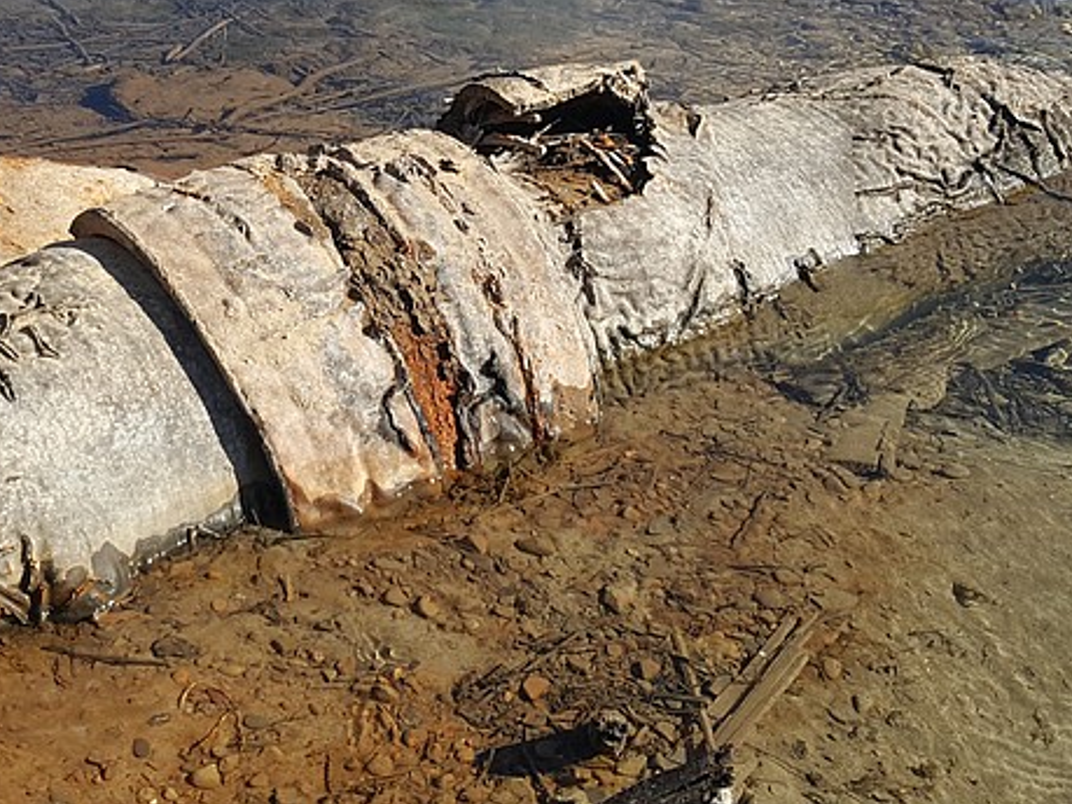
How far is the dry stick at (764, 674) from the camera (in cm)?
386.1
